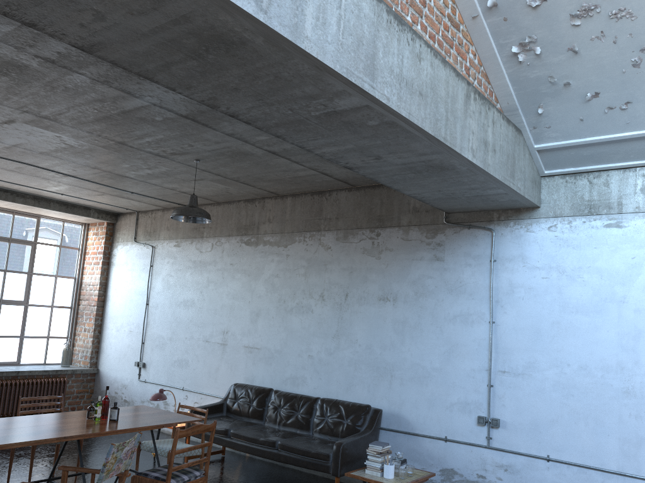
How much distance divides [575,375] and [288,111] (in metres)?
4.07

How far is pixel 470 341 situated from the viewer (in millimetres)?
6415

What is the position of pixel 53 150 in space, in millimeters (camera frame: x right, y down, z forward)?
(-3327, -1127, 6917)

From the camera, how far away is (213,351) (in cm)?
896

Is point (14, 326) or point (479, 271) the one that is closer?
point (479, 271)

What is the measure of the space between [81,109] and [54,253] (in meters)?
6.60

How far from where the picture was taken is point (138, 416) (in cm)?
595

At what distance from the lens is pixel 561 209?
602 centimetres

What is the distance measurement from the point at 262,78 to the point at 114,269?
8.70 m

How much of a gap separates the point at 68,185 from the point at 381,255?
17.0 ft

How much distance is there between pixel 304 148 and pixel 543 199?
3.02 meters

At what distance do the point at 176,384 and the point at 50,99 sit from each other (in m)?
5.60

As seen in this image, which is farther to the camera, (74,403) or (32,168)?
(74,403)

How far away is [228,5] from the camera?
2.56 meters

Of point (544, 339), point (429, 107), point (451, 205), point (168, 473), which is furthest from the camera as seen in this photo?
point (451, 205)

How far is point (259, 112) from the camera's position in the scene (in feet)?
12.7

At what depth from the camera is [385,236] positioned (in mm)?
7325

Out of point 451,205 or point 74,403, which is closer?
point 451,205

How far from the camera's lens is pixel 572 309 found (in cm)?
580

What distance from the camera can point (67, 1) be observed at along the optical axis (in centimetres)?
261

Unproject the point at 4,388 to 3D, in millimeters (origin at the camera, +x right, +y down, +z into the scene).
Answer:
(-5301, 2464, 9318)

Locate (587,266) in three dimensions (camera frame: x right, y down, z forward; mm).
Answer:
(2744, 257, 5774)

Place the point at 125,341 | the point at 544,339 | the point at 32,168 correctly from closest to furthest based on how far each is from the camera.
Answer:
the point at 544,339, the point at 32,168, the point at 125,341
